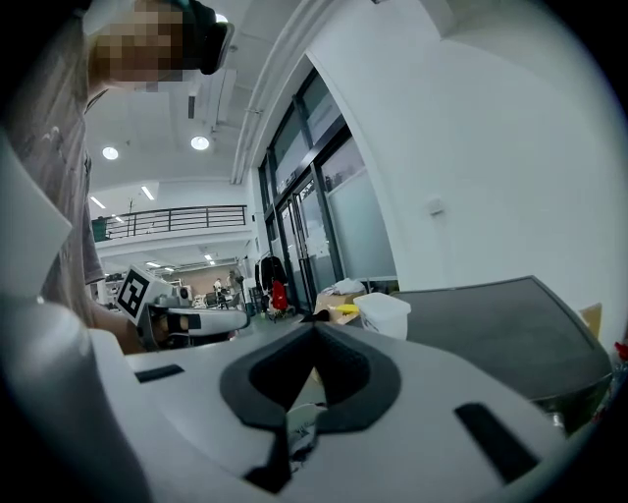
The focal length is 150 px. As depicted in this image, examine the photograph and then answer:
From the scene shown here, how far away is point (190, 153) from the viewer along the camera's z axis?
3.41 metres

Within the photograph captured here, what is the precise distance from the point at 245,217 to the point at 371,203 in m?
4.62

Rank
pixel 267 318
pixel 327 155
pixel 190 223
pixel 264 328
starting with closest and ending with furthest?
pixel 327 155, pixel 264 328, pixel 267 318, pixel 190 223

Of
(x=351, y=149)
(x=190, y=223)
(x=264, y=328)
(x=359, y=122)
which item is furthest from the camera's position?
(x=190, y=223)

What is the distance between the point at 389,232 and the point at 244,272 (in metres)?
4.38

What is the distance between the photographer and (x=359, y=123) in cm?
104.1

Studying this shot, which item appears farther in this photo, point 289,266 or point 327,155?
point 289,266

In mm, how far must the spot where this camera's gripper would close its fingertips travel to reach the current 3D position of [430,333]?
372

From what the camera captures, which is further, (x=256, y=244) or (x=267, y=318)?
(x=256, y=244)

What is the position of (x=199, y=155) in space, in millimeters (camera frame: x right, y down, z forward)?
(-3731, -3055, 3643)

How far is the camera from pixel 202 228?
4092 millimetres

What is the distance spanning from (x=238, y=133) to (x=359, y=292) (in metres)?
5.26

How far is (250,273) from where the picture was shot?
4401 millimetres

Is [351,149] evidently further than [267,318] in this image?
No

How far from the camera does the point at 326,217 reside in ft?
6.61

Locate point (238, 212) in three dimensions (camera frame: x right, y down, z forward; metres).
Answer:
(-2.675, -1.304, 4.880)

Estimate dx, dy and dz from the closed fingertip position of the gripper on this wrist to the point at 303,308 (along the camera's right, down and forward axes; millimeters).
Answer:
(-206, 1189, 2844)

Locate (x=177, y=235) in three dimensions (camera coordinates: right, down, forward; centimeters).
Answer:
(-423.0, -43.2, 361.0)

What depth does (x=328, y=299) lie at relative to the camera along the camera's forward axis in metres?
1.52

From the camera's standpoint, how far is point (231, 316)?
0.14 metres

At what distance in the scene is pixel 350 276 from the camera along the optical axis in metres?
1.86

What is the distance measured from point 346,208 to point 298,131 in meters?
2.14

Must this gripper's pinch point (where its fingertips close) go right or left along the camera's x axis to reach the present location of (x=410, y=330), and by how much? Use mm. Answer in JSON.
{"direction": "right", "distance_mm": 268}

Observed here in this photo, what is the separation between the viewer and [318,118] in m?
2.01

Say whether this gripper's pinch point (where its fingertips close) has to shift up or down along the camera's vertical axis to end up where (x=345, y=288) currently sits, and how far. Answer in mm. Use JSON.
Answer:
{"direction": "down", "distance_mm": 346}

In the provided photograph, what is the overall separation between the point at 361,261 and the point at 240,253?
452.9cm

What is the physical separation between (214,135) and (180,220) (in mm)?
2892
